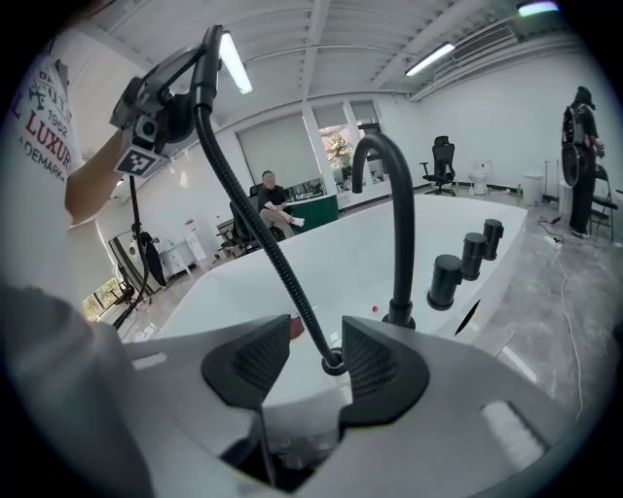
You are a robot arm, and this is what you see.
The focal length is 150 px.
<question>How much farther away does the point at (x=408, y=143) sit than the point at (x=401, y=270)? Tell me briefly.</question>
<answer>By about 2.83 m.</answer>
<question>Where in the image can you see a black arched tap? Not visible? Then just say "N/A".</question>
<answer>(x=395, y=204)</answer>
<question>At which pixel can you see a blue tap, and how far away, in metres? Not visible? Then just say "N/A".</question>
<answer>N/A</answer>
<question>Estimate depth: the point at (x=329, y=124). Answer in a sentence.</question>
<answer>Its depth is about 2.82 m.</answer>
